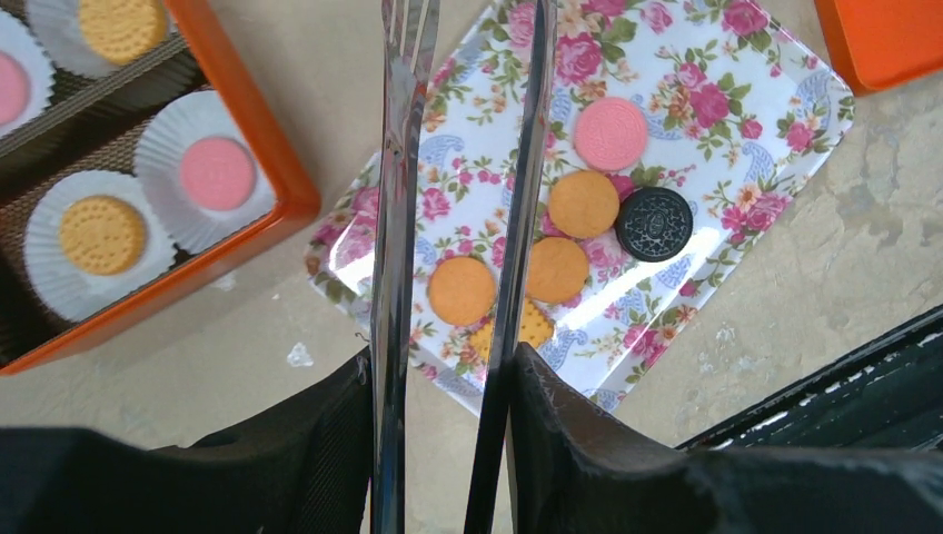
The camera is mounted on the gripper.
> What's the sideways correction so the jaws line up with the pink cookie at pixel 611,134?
88 millimeters to the right, roughly.
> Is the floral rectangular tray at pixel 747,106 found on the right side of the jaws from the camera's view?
Yes
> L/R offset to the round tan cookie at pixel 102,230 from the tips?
220 millimeters to the left.
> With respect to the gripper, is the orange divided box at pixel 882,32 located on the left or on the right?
From what I can see, right.
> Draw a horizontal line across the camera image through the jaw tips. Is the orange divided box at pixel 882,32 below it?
No.
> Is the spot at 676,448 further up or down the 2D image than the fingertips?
In the 2D image, the spot at 676,448 appears further down.
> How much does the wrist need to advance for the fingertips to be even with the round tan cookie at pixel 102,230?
Roughly 131 millimeters ahead of the tips.
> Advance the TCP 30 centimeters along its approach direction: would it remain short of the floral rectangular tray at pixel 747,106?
No
